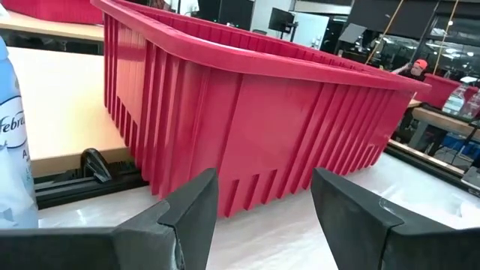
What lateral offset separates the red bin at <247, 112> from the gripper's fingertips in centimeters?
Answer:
left by 0.5cm
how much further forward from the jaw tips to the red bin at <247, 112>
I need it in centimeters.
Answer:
12.6cm
